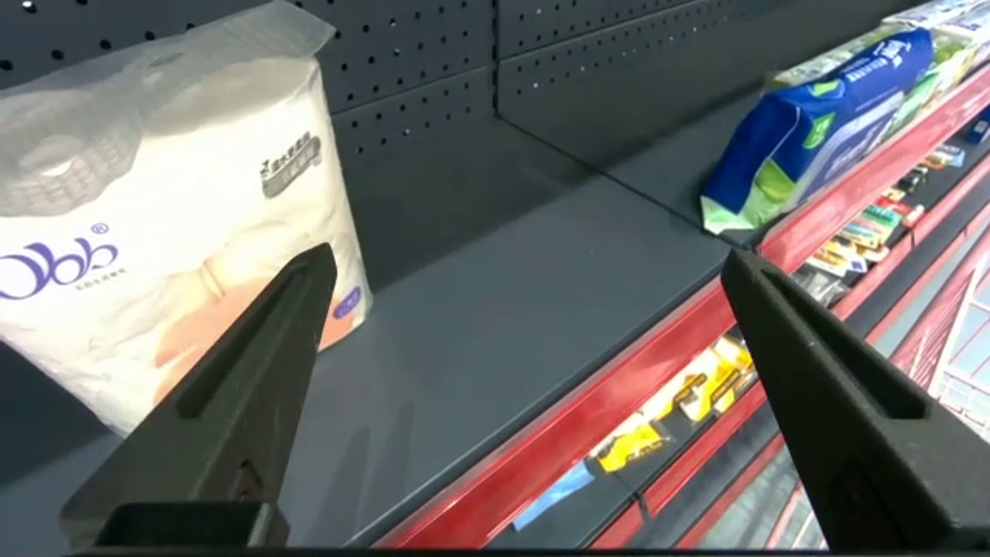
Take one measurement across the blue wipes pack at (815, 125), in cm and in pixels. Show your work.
Physical size: about 21.2 cm
Endpoints: (701, 210), (934, 38)
Apparent size = sqrt((934 - 701)^2 + (210 - 38)^2) = 290 px
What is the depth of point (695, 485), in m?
0.962
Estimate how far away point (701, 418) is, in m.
0.719
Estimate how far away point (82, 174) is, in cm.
18.3
